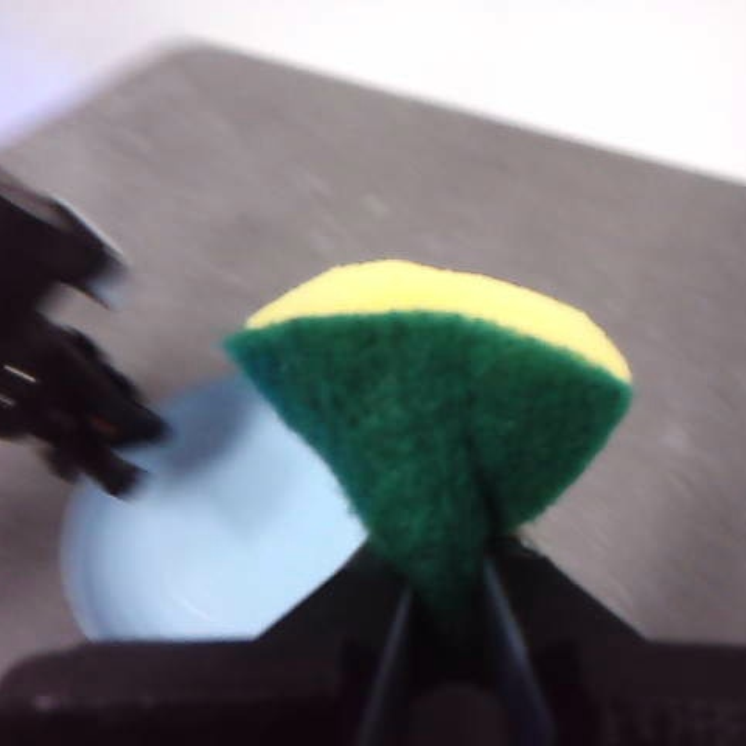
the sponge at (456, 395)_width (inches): 2
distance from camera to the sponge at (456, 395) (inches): 4
